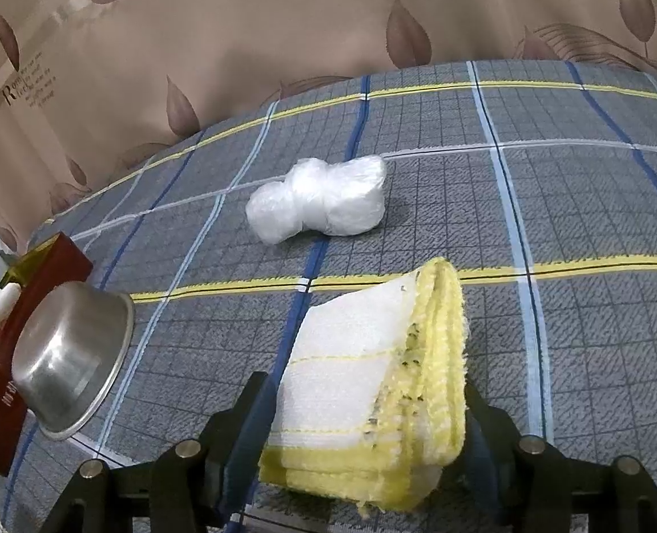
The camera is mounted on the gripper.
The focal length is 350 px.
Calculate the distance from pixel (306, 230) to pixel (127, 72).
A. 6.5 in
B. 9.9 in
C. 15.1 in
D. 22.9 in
C
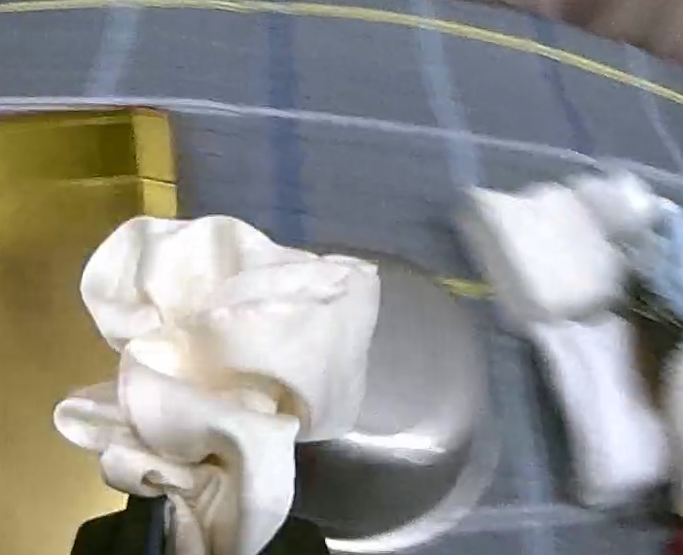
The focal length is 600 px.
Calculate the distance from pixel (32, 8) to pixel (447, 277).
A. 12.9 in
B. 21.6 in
A
